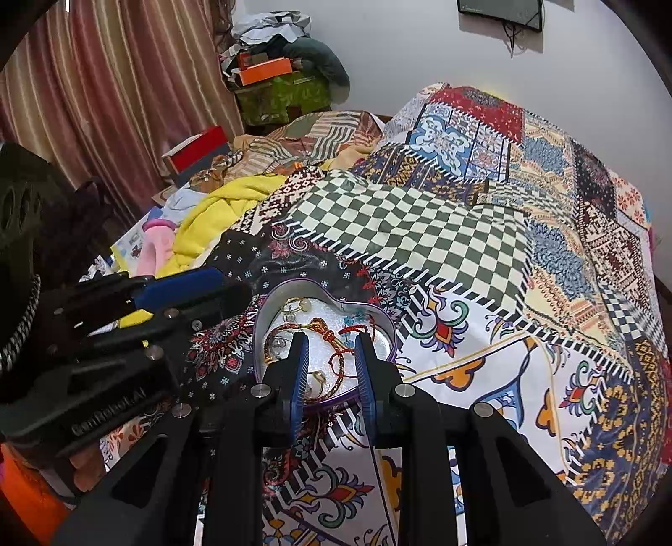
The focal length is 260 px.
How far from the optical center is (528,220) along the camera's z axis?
0.785 ft

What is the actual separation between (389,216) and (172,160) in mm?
995

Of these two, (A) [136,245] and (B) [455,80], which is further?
(B) [455,80]

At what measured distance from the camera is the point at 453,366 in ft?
0.543

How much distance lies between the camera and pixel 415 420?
0.207 feet

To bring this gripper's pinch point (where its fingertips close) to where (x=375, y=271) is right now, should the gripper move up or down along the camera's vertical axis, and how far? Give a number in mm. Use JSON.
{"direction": "up", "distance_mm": 42}

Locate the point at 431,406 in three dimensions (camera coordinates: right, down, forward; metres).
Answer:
(0.032, 0.039, 0.068)

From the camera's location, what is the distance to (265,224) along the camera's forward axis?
285 mm

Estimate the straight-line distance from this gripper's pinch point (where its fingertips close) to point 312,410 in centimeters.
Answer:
4.9

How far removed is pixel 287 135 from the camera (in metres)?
0.911

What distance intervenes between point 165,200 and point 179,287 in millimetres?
1077

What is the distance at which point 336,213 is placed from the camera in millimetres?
267

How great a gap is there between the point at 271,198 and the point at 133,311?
0.849 ft

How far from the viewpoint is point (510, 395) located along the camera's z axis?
0.451 ft

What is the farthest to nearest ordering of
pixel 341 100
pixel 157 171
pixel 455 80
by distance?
pixel 341 100 > pixel 157 171 > pixel 455 80

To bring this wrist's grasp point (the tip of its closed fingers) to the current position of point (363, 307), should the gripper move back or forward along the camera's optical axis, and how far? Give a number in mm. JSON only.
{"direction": "forward", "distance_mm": 49}

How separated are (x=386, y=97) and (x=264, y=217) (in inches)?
56.23

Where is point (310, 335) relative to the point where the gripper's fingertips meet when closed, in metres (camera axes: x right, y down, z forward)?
(-0.013, 0.004, 0.048)

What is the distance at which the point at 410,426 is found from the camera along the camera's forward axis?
63 millimetres

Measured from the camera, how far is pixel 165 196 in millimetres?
971

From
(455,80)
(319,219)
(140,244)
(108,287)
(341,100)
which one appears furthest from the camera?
(341,100)

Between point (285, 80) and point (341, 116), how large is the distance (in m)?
0.580

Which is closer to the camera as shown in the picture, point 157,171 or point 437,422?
point 437,422

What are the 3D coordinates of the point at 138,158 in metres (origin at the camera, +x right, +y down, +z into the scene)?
(-1.118, -0.702, 1.111)

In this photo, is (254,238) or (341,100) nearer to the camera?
(254,238)

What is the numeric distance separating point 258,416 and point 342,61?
5.738 feet

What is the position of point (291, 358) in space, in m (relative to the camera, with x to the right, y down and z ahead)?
(-0.014, 0.032, 0.100)
